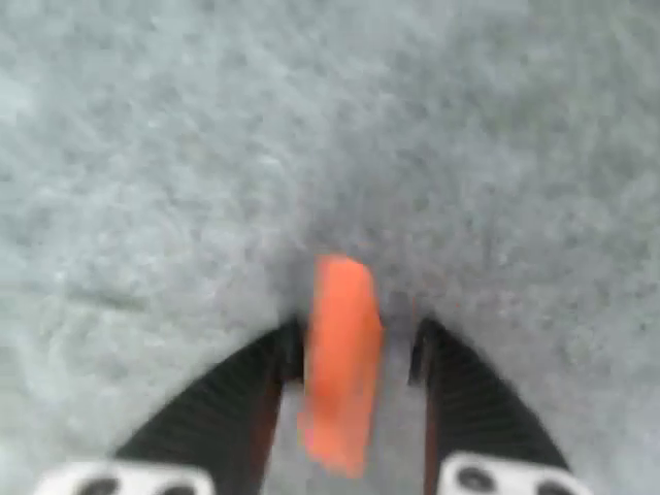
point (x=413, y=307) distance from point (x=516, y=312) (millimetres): 26
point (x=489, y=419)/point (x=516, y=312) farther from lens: point (x=516, y=312)
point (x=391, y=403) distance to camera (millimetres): 130
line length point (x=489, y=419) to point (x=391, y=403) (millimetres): 47
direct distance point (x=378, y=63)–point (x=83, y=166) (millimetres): 69
